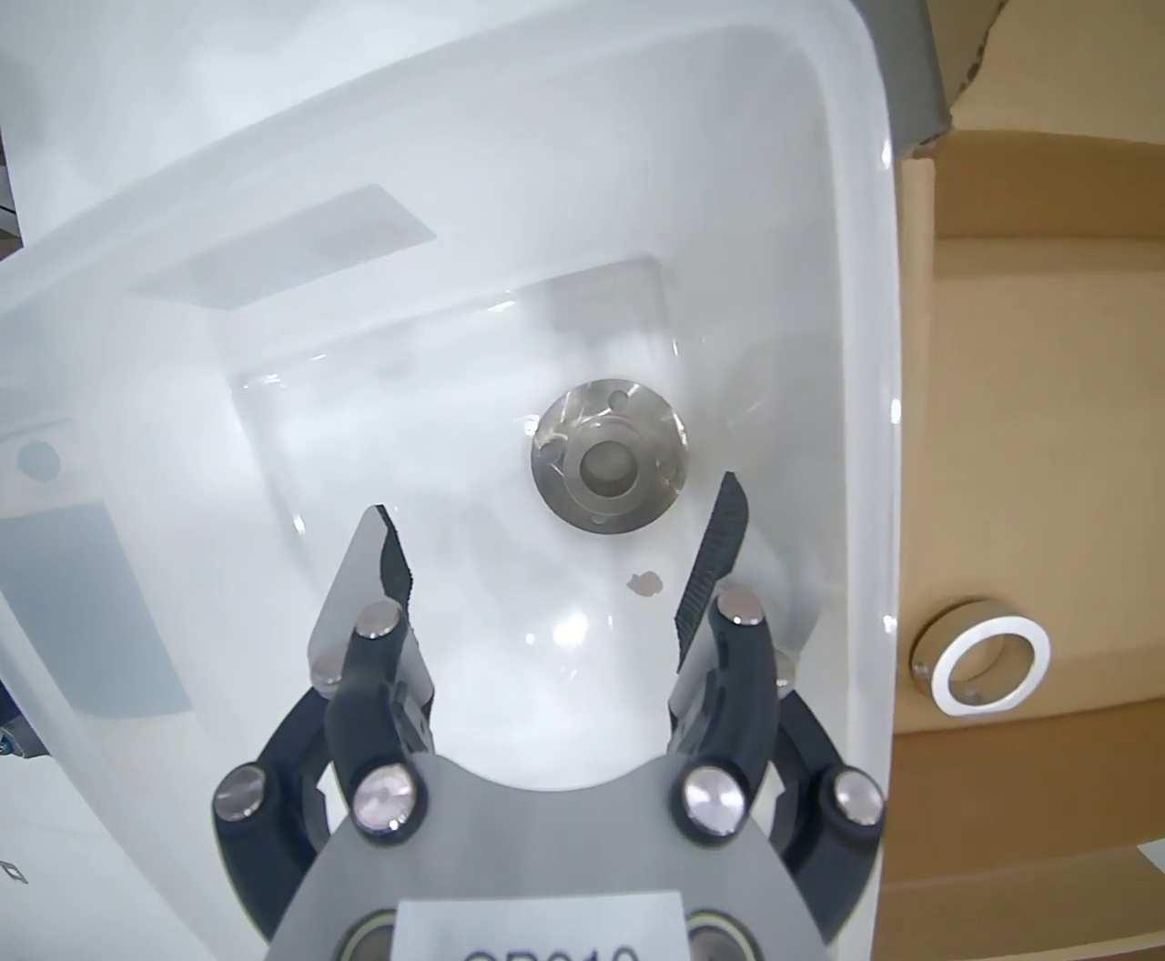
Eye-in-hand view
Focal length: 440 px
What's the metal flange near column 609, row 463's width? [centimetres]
Looks like 6.1 centimetres.

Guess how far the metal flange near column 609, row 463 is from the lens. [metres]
Estimated at 0.171 metres.

